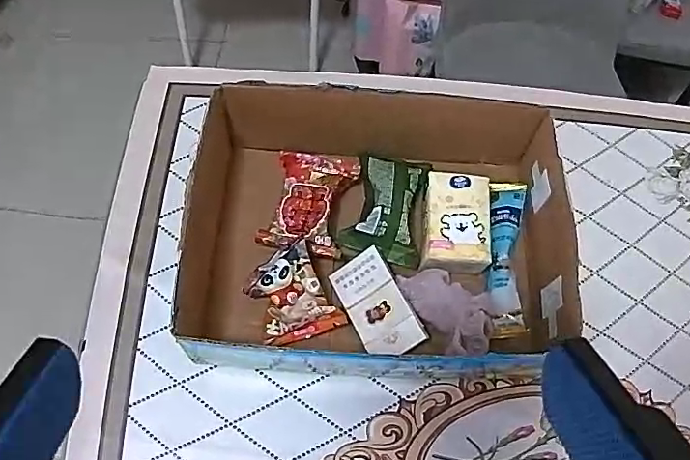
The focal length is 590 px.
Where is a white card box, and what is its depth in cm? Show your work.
Position in the image: (381, 301)
Opposite edges: (351, 322), (401, 292)
Size in pixels = √((401 - 351)² + (322 - 292)²) = 58 px
Physical size ≈ 5.5 cm
Depth = focal length · physical size / size in pixels = 590 · 5.5 / 58 = 55.9 cm
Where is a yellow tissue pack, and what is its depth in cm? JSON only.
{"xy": [455, 221], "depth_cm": 54.5}
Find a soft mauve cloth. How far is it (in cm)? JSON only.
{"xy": [448, 310], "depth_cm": 50.6}
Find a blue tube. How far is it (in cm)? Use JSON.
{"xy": [503, 241], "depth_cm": 55.7}
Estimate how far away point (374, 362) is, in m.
0.447
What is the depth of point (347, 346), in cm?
53.1
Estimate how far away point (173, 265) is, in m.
0.582
